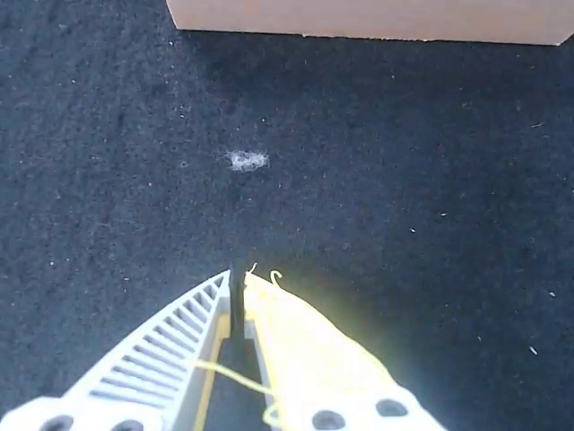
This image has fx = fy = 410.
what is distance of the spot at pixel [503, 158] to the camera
0.154 metres.
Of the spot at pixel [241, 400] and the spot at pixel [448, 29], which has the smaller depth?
The spot at pixel [241, 400].
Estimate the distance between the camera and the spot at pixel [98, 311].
0.145 metres.
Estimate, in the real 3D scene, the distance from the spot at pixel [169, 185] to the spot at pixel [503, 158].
0.126 metres.
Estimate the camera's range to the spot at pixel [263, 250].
0.149 metres.
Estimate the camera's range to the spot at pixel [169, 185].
0.153 metres.
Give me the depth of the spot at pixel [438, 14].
0.146 metres.
